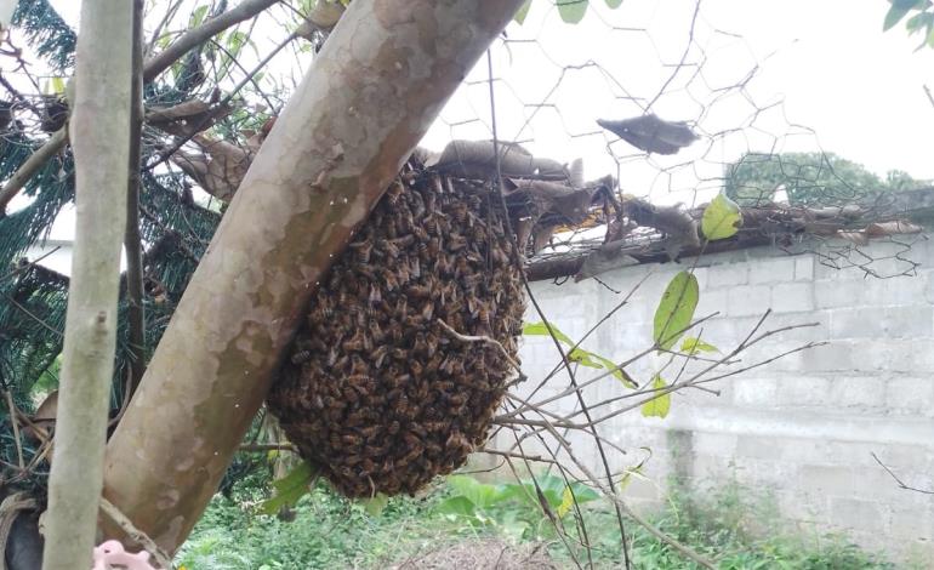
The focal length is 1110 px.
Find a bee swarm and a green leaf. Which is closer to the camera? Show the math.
Bee swarm: at (399, 341), depth ≈ 78.6 cm
Green leaf: at (676, 309), depth ≈ 98.5 cm
Depths: 78.6 < 98.5
Closer: bee swarm
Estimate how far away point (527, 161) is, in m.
0.815
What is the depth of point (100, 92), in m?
0.619
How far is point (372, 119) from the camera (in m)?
0.707
